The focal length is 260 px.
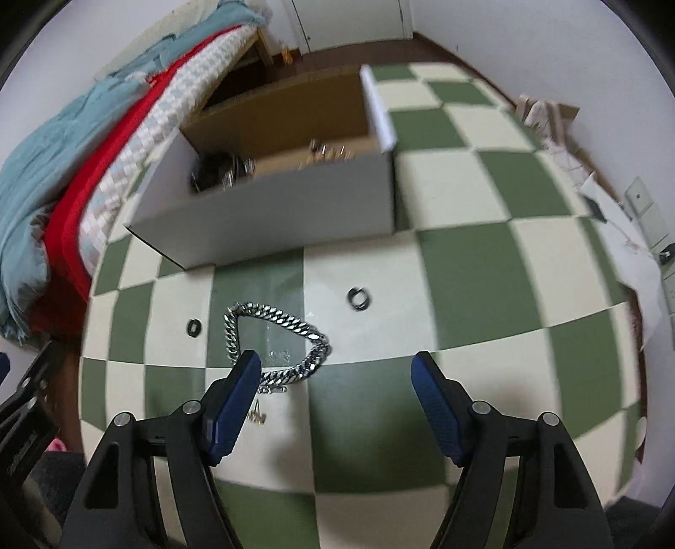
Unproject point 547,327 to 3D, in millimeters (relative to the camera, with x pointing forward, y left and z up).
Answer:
(121, -132, -25)

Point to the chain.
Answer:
[273,334]

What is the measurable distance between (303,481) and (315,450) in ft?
0.07

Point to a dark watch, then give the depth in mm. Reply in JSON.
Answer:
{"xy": [220, 170], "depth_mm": 221}

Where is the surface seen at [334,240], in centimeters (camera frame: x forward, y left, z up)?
(17.0, 0.1, 3.1)

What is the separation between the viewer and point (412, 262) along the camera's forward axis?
15.6 cm

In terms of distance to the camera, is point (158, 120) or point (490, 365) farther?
point (158, 120)

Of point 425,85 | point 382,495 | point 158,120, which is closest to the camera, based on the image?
point 382,495

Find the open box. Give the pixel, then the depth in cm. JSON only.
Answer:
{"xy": [269, 210], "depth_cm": 13.8}

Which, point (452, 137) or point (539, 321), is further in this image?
point (452, 137)

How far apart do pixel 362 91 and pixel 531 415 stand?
25.7 cm

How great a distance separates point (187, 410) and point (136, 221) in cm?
13.5

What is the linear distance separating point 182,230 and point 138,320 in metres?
0.12

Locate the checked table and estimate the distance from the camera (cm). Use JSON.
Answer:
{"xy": [465, 262], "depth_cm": 14.8}

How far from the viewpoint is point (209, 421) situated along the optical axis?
0.06 meters

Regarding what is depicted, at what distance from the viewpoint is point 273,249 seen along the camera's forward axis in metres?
0.18

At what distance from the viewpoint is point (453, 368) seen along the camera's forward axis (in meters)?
0.13

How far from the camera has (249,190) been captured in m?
0.12

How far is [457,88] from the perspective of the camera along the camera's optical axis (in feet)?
0.74

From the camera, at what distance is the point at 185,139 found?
0.612 feet

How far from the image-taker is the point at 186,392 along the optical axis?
0.15 m
